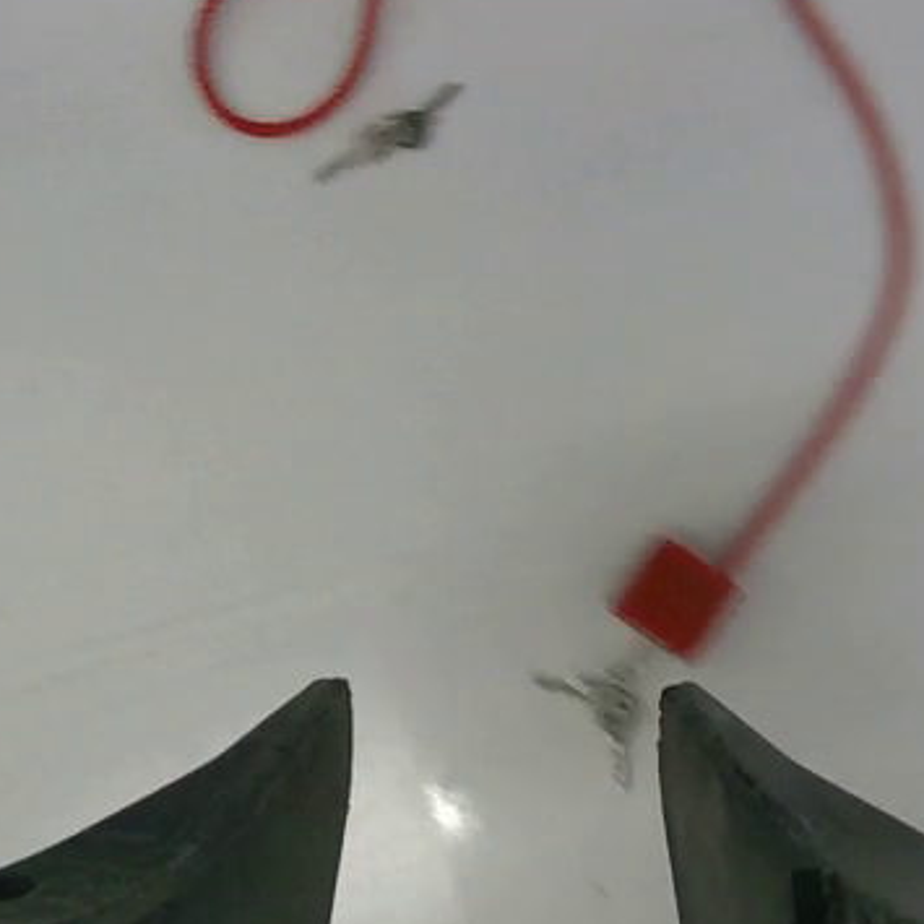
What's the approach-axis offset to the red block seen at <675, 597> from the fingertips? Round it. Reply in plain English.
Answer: Only counting the approach direction, the red block seen at <675, 597> is forward of the fingertip plane by 13 cm.
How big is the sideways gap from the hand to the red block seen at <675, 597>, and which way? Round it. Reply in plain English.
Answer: Measured left/right from the fingertips, the red block seen at <675, 597> sits 6 cm to the right.
